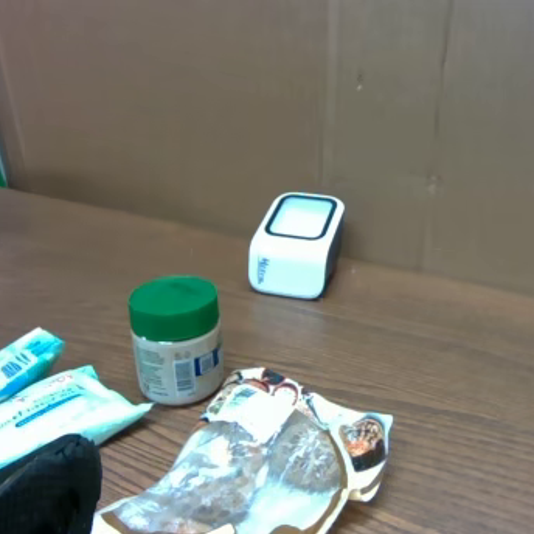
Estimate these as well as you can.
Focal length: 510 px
Sliding the packet at x=62, y=405 straight sideways in the image until it meets the jar, which direction would it travel: left or right?
A. left B. right
-> B. right
If this photo were flipped upside down, would the jar appear below the packet at x=62, y=405?
A. no B. yes
-> B. yes
Compared with the left side of the image, does the right side show more or less of the jar?
A. more B. less
-> B. less
Suppose the packet at x=62, y=405 gets bumped rightward in the photo. Does that move it toward the centre?
A. no B. yes
-> B. yes
Suppose the image is a map with north at the top. Is the jar north of the packet at x=62, y=405?
A. no B. yes
-> B. yes
